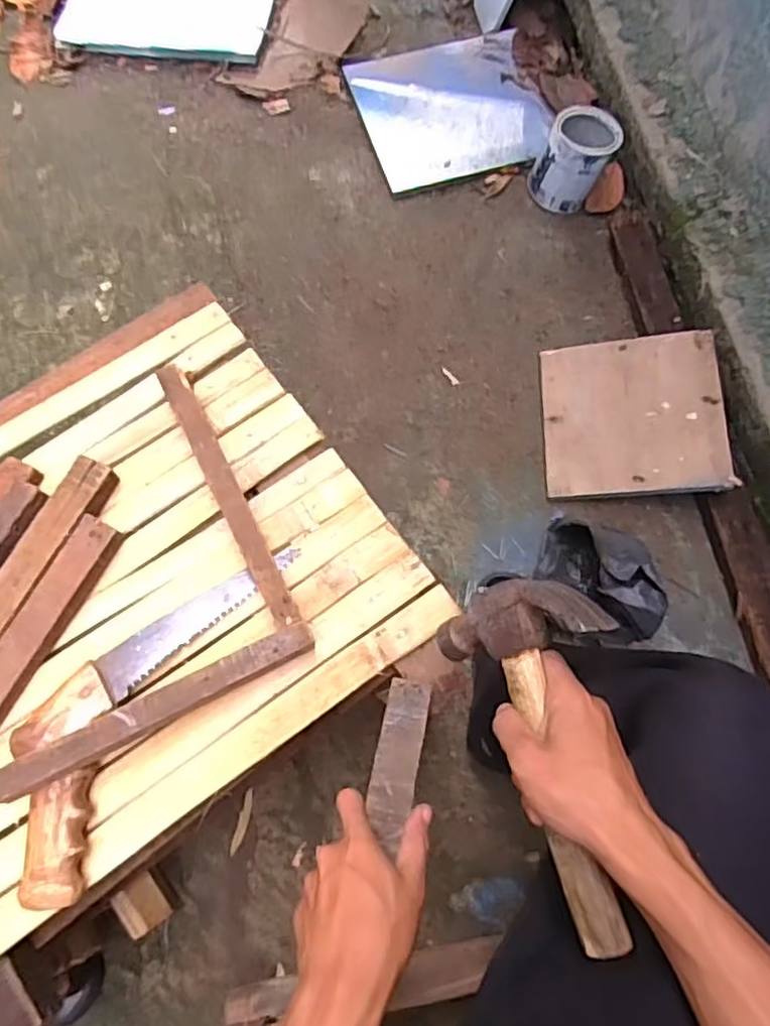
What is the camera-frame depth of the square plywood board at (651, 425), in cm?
96.9
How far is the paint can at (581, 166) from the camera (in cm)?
111.8
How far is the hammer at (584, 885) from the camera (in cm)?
39.6
